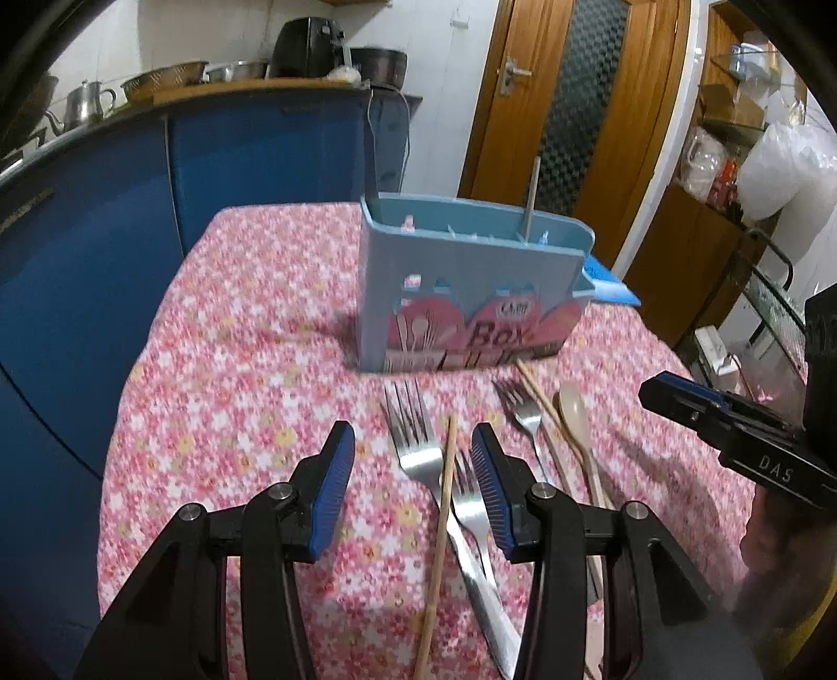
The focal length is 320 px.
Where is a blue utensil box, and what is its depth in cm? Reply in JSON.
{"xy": [466, 304], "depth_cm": 20.1}
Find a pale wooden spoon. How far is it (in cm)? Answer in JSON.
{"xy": [576, 419], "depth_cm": 21.7}
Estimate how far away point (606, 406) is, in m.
0.237
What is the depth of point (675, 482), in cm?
18.6
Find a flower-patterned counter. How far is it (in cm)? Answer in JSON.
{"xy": [236, 335], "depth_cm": 23.2}
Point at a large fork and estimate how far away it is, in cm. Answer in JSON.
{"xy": [414, 440], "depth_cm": 19.3}
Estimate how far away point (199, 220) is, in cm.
45.0
